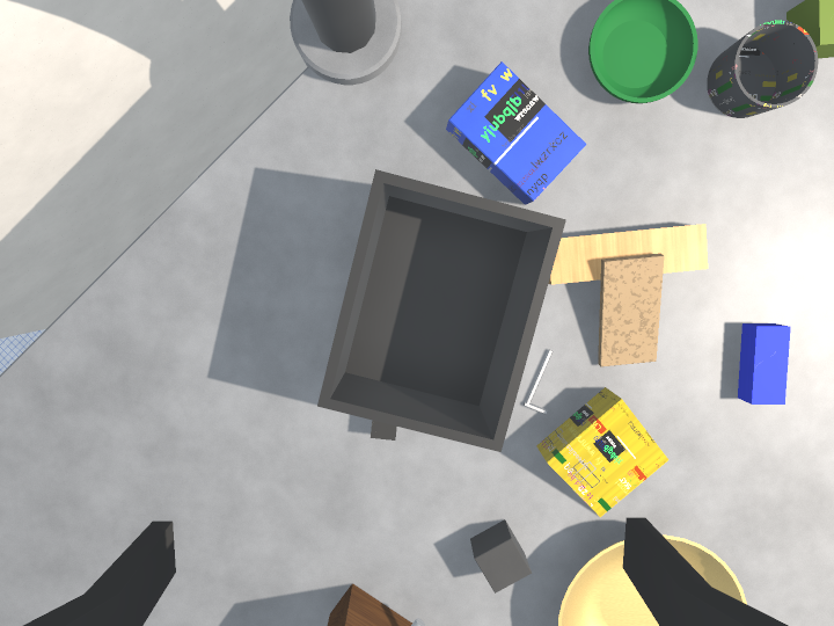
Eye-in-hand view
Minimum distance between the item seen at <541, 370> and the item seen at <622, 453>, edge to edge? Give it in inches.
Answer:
~0.7in
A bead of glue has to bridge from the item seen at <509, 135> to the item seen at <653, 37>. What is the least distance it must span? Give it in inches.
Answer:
~1.9in
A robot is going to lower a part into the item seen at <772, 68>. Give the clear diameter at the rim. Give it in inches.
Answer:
~2.3in
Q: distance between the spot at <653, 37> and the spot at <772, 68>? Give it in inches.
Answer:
~4.1in
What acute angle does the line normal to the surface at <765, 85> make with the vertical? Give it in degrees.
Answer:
~0 degrees
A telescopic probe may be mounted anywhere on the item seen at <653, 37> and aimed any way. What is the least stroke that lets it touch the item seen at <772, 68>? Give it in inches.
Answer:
~0.8in
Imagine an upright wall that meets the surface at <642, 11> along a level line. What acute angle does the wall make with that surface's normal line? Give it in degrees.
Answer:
~40 degrees
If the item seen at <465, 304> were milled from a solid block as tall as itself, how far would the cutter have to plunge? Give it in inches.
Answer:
~3.7in
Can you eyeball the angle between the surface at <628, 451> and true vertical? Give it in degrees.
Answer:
~65 degrees
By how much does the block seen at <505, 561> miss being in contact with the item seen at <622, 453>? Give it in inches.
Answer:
~2.6in
